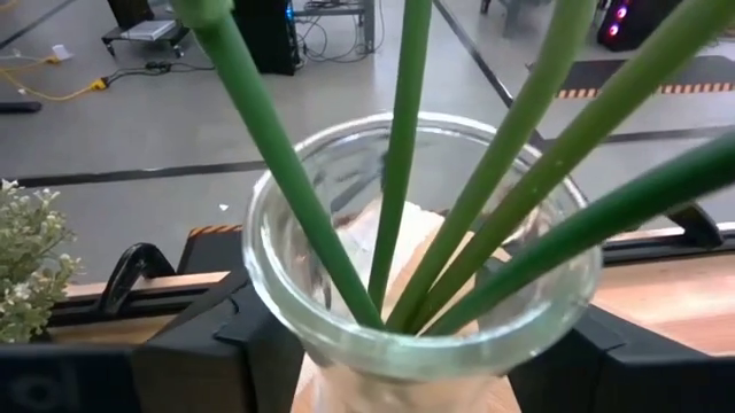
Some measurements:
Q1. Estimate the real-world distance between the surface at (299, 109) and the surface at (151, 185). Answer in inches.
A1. Close to 36.5 in.

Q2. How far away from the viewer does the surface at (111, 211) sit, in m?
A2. 1.647 m, roughly.

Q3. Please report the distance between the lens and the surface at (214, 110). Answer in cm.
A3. The surface at (214, 110) sits about 223.8 cm away.

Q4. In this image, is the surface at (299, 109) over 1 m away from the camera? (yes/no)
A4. Yes

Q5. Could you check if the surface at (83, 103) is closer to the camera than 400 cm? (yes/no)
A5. Yes

